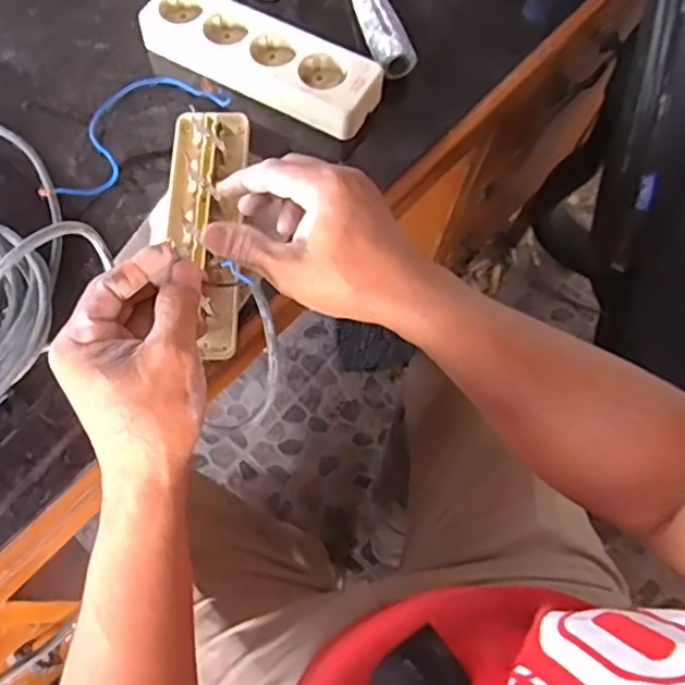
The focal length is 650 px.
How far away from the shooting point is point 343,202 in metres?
0.388

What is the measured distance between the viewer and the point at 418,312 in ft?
1.282

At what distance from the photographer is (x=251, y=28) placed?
0.529 metres

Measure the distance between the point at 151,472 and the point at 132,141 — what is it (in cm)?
30.3

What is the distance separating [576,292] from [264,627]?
1002 millimetres

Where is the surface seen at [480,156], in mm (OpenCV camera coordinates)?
(125, -176, 642)

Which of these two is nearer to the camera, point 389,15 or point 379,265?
point 379,265

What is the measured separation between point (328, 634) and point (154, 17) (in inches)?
21.06

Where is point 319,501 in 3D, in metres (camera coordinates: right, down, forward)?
(-0.047, 0.280, 1.154)

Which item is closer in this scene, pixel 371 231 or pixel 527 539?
pixel 371 231

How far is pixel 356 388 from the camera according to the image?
1269 millimetres

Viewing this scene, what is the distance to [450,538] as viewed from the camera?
661 mm

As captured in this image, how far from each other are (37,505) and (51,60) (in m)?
0.376

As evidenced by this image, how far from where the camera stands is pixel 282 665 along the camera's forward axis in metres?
0.550

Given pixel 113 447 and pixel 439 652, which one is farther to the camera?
pixel 439 652

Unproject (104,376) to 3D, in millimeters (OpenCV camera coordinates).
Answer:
(-122, 17, 318)

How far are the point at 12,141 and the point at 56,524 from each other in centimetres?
30.7

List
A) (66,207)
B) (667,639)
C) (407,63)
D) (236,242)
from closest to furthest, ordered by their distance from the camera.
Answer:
(667,639)
(236,242)
(66,207)
(407,63)

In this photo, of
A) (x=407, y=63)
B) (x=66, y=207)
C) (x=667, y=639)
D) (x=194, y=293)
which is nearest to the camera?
(x=667, y=639)

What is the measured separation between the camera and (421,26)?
0.566m

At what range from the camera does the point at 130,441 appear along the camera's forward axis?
316 mm

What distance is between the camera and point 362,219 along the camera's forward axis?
390 millimetres

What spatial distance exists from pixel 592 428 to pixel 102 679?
0.305m
